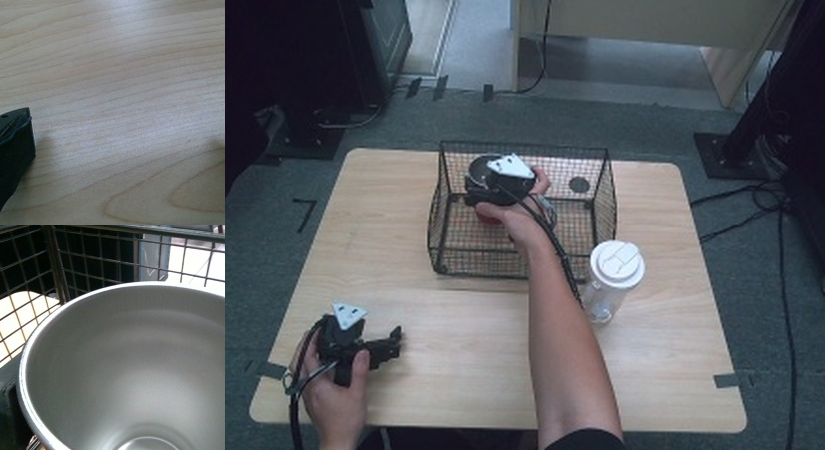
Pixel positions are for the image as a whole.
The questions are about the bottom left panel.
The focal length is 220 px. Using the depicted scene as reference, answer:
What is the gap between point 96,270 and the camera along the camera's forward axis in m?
1.27

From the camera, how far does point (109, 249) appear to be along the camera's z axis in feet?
3.78

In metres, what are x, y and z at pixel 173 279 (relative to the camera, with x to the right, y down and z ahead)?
(0.562, -0.533, 1.942)

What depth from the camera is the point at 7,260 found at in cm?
109.7

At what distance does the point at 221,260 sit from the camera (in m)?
2.29

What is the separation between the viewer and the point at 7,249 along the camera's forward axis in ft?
3.54

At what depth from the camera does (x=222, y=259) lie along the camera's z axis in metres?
2.31

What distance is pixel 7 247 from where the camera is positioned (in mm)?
1075

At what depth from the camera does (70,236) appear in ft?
3.99

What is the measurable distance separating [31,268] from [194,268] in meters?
1.61

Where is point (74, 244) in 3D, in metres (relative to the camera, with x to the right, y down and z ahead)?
(-0.208, -0.519, 1.236)
